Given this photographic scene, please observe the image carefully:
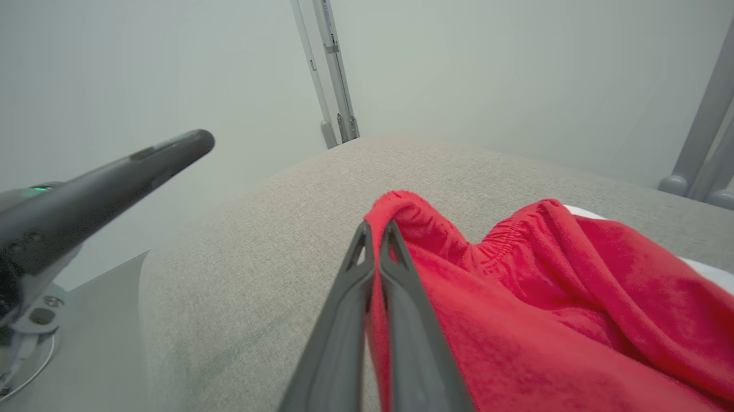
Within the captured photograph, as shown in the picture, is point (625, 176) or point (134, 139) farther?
point (134, 139)

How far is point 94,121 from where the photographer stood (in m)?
0.741

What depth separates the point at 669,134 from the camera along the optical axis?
0.466 m

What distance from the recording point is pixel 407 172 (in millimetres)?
395

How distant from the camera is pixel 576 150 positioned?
59.7cm

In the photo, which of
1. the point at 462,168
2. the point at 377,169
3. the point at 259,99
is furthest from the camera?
the point at 259,99

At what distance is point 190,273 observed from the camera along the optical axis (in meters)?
0.330

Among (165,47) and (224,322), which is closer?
(224,322)

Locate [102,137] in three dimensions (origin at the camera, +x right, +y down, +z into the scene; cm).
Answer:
(-73.4, -19.2, 76.1)

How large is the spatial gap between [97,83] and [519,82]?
3.476ft

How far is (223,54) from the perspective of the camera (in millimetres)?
854

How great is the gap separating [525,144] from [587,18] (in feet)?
0.881

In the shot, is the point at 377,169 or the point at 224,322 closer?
the point at 224,322

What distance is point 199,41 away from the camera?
2.658ft

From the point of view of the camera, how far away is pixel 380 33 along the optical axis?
854mm

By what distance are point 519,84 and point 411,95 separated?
33.7cm

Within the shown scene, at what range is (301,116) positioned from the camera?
3.510 feet

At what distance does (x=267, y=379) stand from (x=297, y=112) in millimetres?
994

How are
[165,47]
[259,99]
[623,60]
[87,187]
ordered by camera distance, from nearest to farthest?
[87,187]
[623,60]
[165,47]
[259,99]

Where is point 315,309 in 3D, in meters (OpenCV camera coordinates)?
(-0.043, 0.088, 0.240)

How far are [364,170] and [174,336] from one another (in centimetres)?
30.1

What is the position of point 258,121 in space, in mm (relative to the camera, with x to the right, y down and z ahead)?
(-376, -294, 980)

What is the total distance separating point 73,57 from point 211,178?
45.2 cm
